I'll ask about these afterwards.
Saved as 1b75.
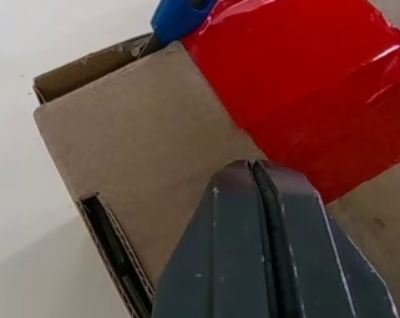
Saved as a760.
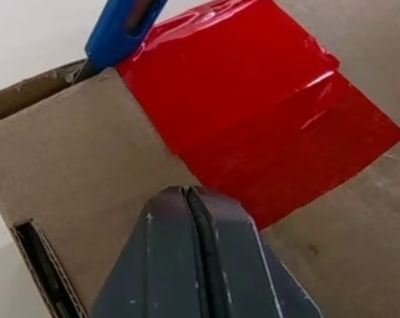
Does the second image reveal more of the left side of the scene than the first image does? no
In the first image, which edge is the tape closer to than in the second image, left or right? right
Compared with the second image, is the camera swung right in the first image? no
